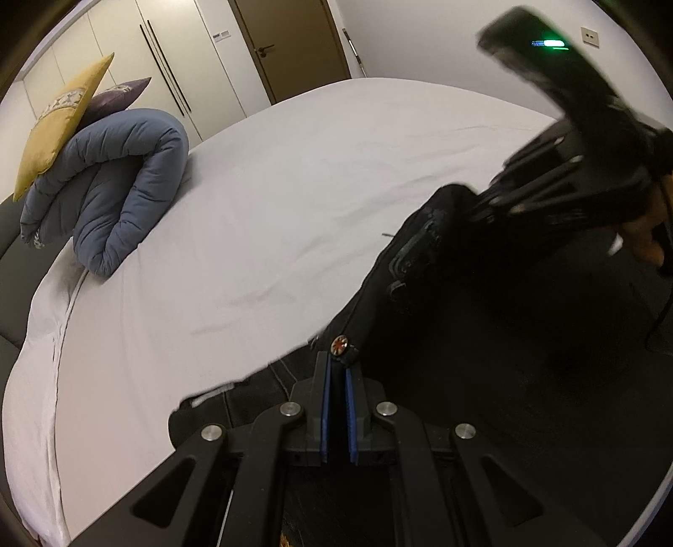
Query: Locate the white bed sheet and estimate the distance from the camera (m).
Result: 261,202, 0.440m
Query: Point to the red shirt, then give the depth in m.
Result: I don't see any red shirt in this image.
